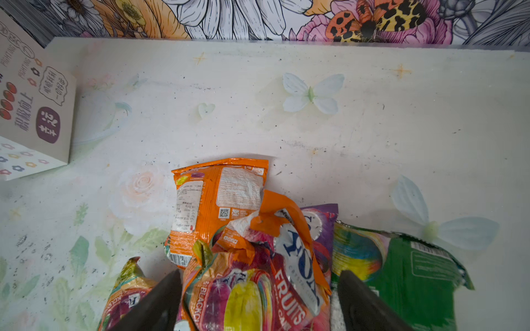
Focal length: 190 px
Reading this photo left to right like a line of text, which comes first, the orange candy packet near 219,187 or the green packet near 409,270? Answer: The orange candy packet
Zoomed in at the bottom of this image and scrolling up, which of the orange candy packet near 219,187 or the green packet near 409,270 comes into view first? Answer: The green packet
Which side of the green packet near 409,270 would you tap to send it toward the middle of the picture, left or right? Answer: Right
